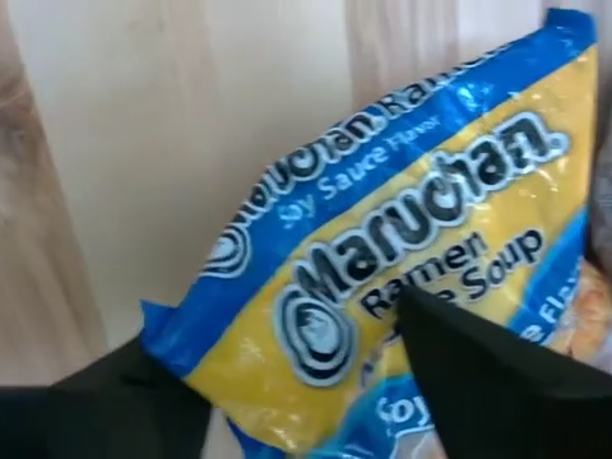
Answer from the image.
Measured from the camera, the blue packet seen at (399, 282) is 10.7 centimeters away.
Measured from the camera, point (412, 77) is 14.0 centimeters away.
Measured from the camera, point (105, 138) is 9.9 centimeters away.
